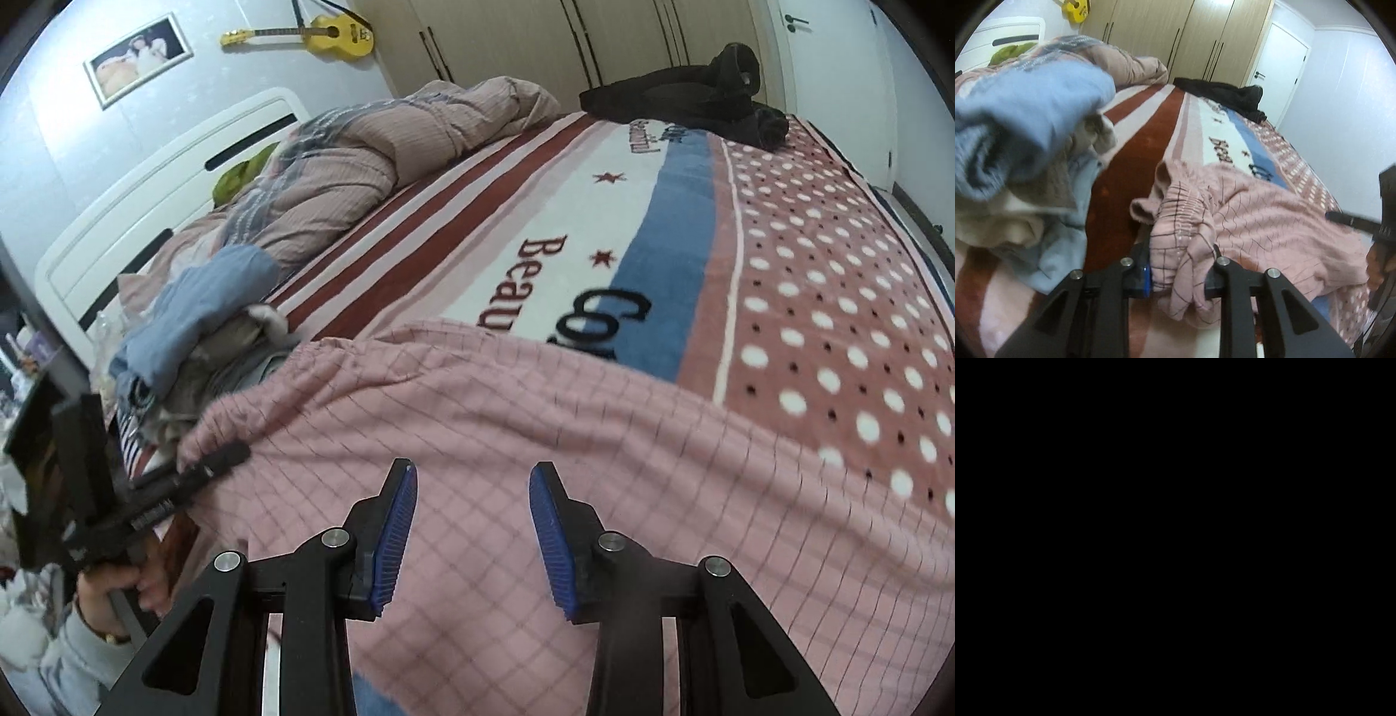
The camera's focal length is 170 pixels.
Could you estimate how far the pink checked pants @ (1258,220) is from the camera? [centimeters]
19.3 cm
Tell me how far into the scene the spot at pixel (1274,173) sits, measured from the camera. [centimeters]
37.8 cm
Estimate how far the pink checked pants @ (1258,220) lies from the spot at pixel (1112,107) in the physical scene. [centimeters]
49.0 cm
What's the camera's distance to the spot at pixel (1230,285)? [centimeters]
6.2 cm
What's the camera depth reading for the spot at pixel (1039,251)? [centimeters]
9.4 cm
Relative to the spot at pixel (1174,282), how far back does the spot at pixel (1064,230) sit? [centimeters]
4.0 cm
